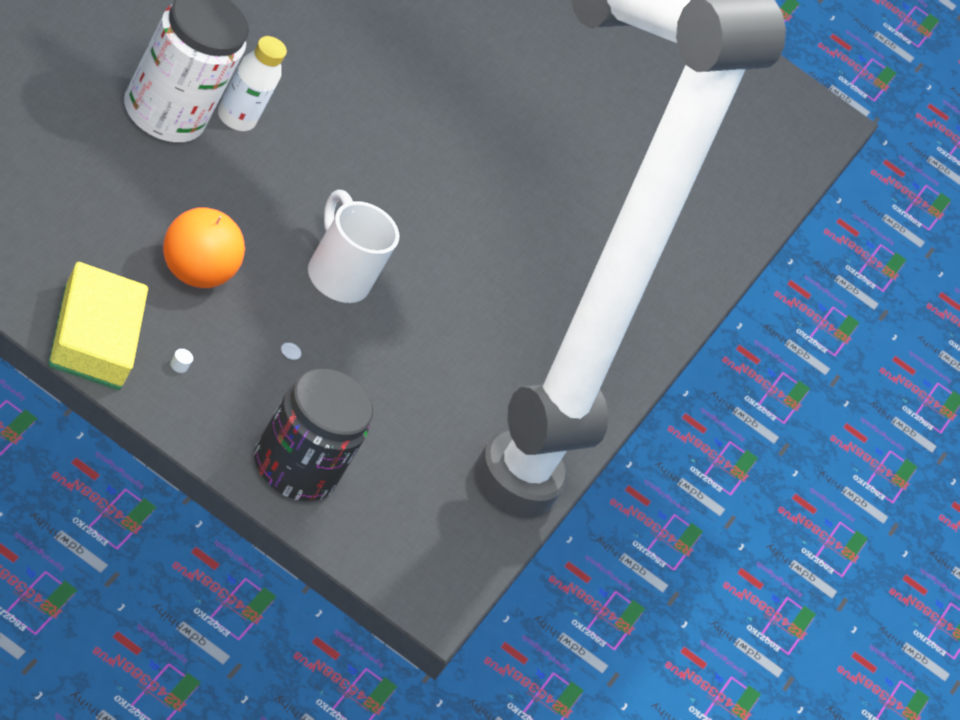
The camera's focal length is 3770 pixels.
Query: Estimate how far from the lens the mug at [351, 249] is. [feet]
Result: 12.2
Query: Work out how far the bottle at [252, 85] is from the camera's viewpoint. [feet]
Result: 12.6
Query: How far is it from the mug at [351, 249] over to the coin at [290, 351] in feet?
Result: 0.4
